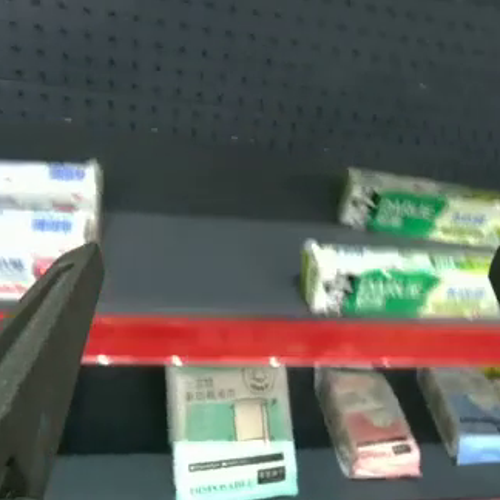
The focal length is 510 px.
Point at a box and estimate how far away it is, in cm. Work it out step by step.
Position in the image: (408, 206)
Opposite edges: (438, 239), (446, 184)
Size in pixels = sqrt((446 - 438)**2 + (239 - 184)**2) = 56 px
Physical size ~ 6.0 cm
Distance from the camera = focal length * physical size / size in pixels = 510 * 6.0 / 56 = 54.6 cm
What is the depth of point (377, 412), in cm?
84.1
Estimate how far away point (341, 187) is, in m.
0.614
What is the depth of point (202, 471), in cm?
69.0
